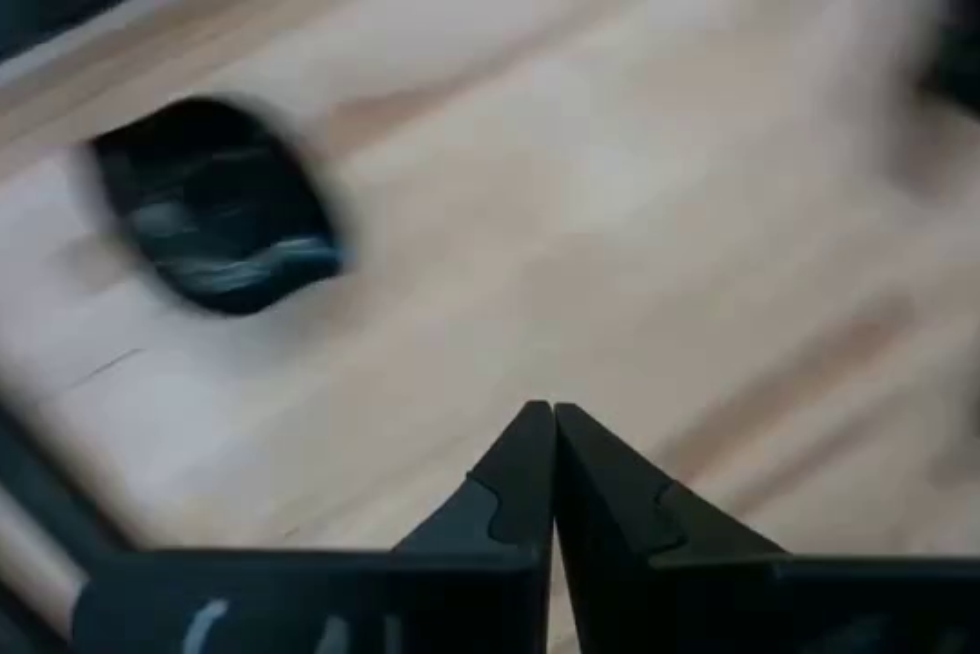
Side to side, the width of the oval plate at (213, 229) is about 7.7 centimetres.
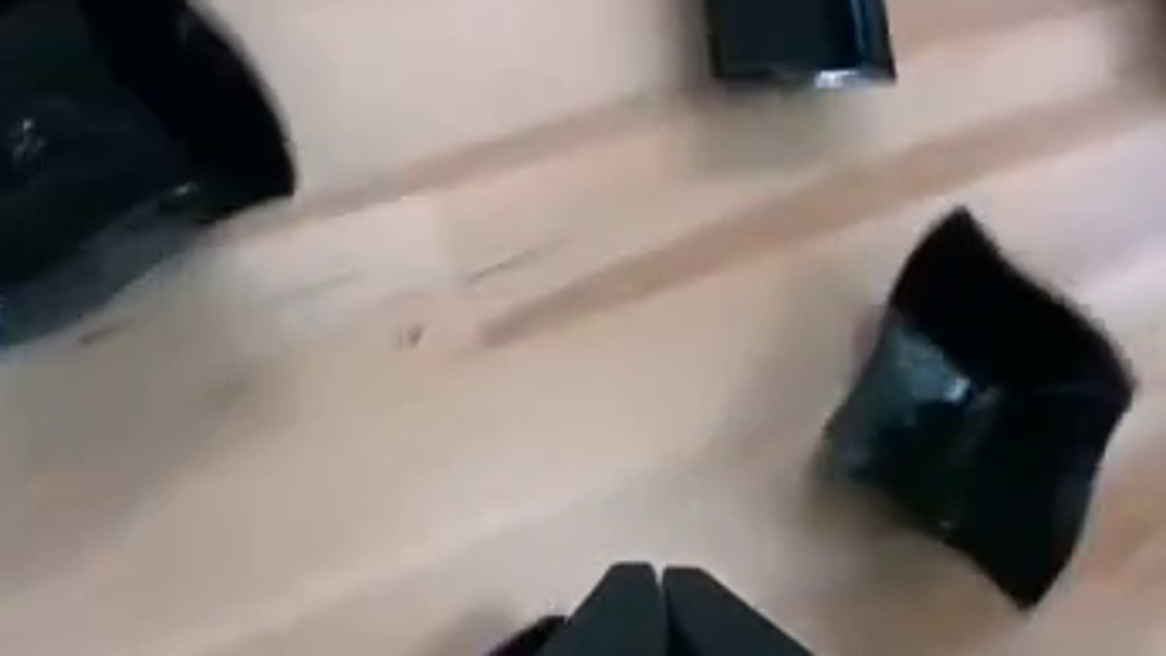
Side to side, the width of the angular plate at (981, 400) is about 7.5 centimetres.
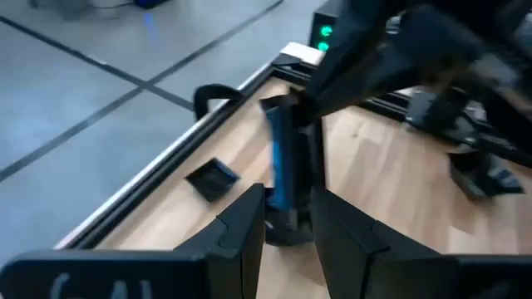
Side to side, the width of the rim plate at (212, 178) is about 5.9 centimetres.
